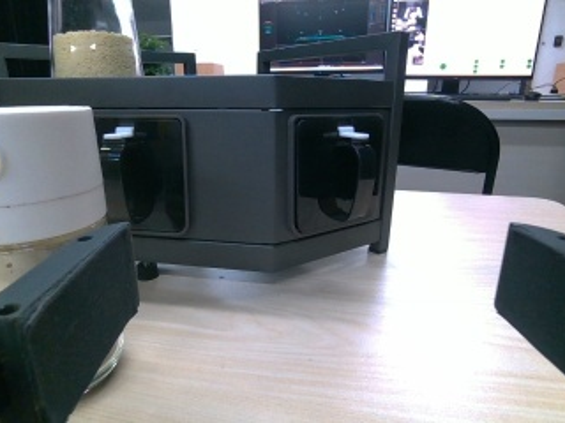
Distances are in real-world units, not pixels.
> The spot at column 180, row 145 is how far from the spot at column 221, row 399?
5.7 in.
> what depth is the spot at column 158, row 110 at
9.3 in.
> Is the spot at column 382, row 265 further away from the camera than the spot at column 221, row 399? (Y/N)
Y.
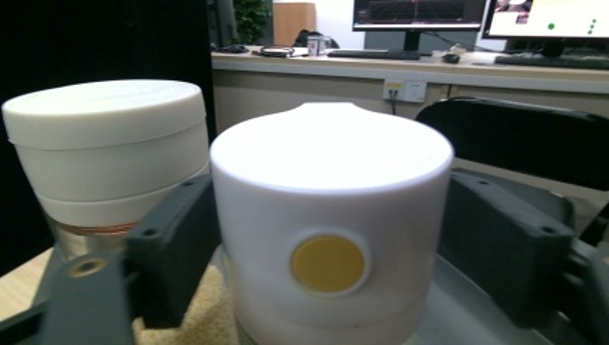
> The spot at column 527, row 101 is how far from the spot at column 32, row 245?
78.7 in.
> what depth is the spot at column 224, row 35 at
79.8 in.
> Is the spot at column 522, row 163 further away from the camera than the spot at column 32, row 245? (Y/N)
N.
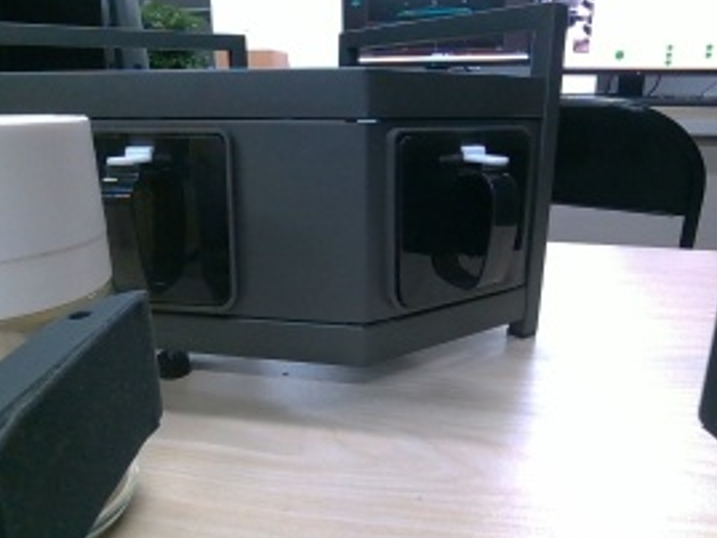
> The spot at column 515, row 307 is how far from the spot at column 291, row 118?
6.0 in.
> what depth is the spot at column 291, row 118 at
9.1 in.
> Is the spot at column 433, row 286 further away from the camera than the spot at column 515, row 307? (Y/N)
N.
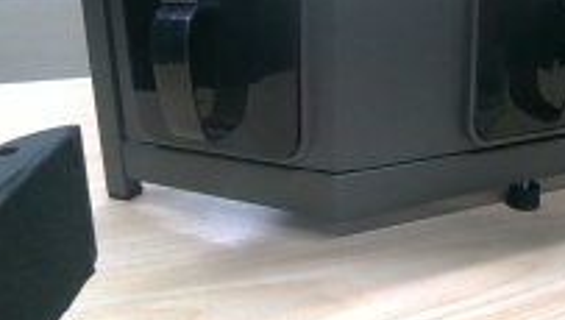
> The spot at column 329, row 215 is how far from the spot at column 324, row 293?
1.4 in.
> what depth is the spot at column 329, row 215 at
9.3 in.
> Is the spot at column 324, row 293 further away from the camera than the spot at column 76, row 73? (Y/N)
N.
